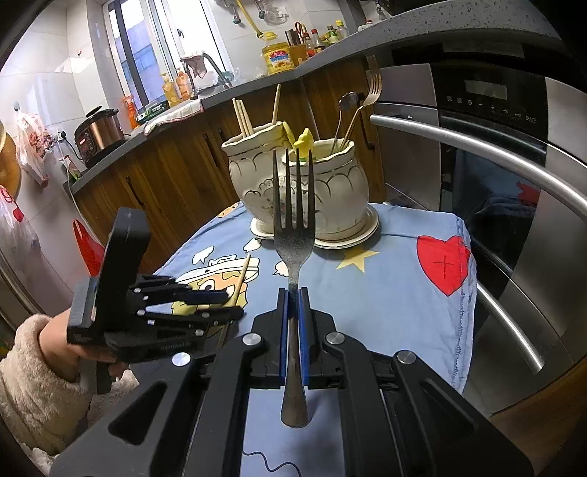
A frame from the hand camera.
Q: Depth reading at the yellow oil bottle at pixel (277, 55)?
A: Looks like 91.4cm.
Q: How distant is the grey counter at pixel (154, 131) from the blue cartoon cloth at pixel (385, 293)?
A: ~91.9cm
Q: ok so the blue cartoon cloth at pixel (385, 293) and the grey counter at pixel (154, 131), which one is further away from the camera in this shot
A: The more distant is the grey counter.
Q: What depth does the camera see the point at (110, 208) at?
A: 79.5cm, roughly.
